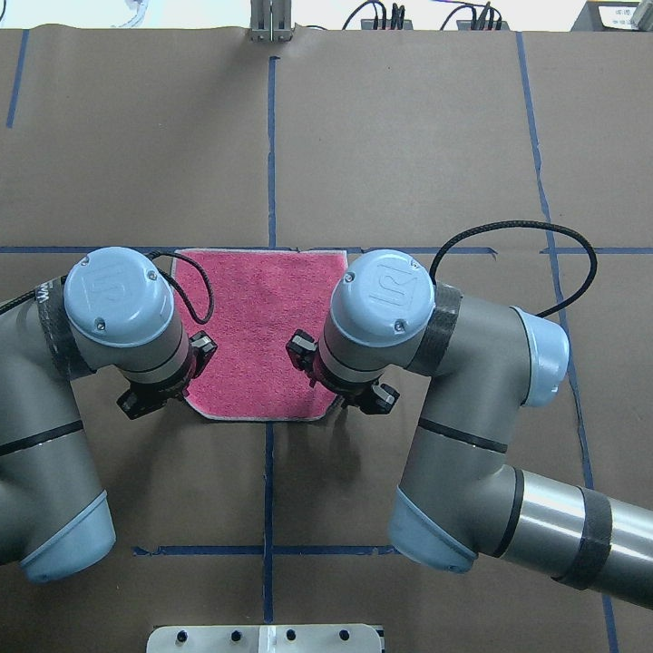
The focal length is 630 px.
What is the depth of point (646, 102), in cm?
99.0
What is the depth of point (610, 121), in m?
0.981
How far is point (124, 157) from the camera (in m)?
0.945
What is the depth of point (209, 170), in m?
0.942
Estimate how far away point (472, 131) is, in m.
0.974
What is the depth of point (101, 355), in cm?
50.7
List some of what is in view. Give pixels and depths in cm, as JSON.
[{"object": "aluminium frame post", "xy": [270, 20], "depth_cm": 99.1}]
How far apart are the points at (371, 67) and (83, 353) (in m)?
0.742
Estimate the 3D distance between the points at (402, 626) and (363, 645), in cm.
5.3
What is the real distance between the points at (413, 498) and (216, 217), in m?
0.542
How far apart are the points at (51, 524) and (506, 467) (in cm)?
36.2
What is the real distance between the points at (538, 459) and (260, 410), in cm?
35.4
